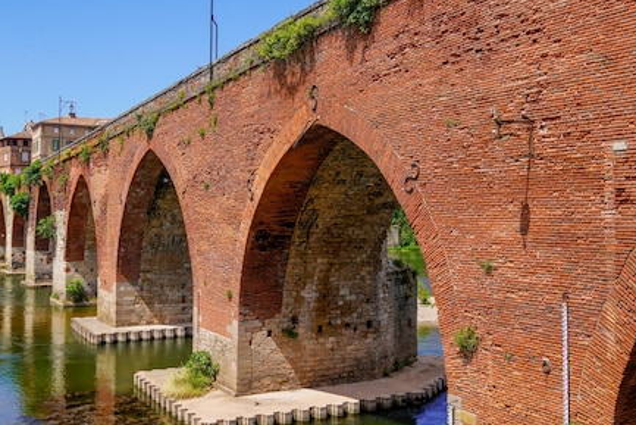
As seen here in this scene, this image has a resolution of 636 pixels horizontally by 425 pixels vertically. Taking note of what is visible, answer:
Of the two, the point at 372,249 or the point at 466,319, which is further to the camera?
the point at 372,249

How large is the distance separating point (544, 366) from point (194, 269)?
10281mm

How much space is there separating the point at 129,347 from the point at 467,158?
14481mm

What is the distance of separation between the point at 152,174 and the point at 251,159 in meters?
8.00

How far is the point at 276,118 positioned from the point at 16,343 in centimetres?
1260

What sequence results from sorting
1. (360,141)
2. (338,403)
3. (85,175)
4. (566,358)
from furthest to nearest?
(85,175) → (338,403) → (360,141) → (566,358)

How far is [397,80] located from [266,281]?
5.74m

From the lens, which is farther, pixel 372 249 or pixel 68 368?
pixel 68 368

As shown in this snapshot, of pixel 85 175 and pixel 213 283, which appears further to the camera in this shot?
pixel 85 175

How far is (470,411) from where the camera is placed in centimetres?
810

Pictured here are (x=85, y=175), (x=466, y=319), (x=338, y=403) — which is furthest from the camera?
(x=85, y=175)

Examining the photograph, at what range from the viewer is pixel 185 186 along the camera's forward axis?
16728 millimetres

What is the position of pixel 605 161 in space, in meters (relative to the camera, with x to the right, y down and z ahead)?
(2.49, -0.45, 6.52)

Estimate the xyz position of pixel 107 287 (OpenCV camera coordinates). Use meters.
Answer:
(-6.22, 2.21, 22.70)

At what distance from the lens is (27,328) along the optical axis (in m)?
23.6

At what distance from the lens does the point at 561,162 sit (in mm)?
6989

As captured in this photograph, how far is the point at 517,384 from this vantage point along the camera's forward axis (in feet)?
24.6

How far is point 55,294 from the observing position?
98.7 ft

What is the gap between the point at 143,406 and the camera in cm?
1451

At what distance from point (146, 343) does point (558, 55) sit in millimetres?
16436

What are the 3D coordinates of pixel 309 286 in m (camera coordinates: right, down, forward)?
(-0.16, 1.38, 14.33)

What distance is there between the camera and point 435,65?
866cm

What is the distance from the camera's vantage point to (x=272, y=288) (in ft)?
45.9
